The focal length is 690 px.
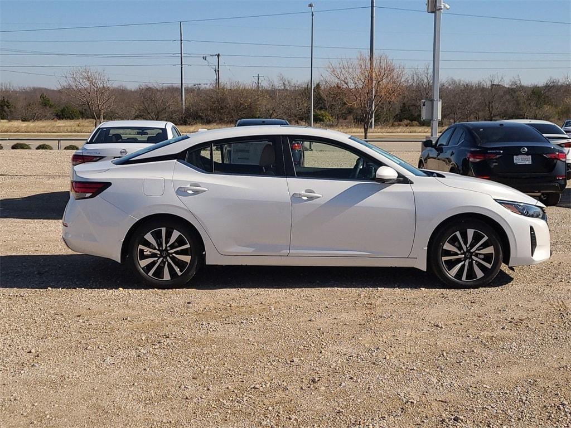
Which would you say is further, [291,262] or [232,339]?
[291,262]

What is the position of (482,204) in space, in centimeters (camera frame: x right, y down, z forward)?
(193, -10, 674)

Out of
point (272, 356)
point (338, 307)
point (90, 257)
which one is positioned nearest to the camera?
point (272, 356)

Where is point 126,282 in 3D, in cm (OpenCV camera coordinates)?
(-164, 71, 708)

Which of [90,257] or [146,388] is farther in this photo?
[90,257]

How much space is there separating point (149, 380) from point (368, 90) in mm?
38533

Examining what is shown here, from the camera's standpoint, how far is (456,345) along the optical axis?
5188 mm

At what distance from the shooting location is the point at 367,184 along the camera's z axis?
6742mm

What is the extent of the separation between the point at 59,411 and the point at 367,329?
8.27 ft

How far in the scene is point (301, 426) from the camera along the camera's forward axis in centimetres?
385

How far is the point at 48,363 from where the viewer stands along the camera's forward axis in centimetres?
479

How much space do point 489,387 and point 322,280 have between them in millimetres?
2959

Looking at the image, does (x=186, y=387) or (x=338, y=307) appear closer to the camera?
(x=186, y=387)

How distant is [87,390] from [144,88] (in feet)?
198

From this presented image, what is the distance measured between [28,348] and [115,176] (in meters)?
2.20

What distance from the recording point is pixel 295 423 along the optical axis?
3.88m

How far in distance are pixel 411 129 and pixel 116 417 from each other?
53.7 metres

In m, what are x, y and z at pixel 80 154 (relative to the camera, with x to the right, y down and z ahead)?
(-3.27, -0.96, 10.98)

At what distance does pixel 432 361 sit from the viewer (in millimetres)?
4840

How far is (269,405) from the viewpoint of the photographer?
4.11 meters

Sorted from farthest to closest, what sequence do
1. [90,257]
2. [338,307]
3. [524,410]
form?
[90,257] > [338,307] > [524,410]

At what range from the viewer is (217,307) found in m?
6.17

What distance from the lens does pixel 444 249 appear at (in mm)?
6762
